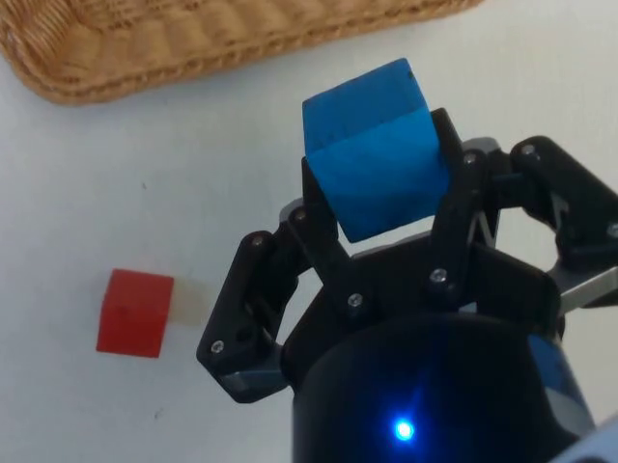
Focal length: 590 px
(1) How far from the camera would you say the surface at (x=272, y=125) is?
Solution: 44.1 cm
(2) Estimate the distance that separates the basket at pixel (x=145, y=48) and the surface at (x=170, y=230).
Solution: 16.0 cm
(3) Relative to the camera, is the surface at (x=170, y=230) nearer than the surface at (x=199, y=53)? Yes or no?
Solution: No
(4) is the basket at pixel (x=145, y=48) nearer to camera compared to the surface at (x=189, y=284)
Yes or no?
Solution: Yes
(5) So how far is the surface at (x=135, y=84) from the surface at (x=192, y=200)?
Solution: 13.2 cm
